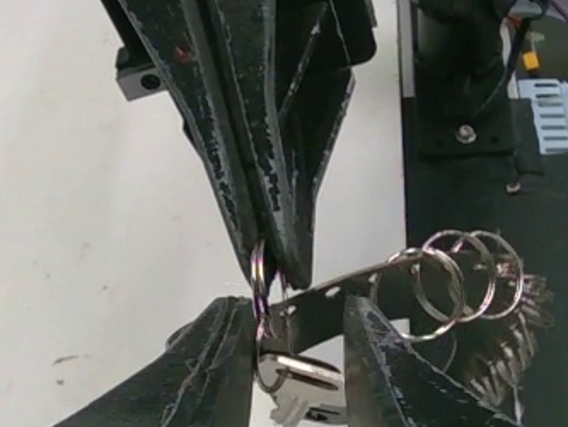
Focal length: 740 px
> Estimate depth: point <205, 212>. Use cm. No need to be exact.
53 centimeters
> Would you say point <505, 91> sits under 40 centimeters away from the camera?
No
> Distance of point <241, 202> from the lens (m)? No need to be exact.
0.15 meters
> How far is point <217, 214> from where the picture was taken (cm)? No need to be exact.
53 centimeters
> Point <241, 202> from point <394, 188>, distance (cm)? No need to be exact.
38 centimeters
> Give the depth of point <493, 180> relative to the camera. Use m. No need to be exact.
0.51 meters
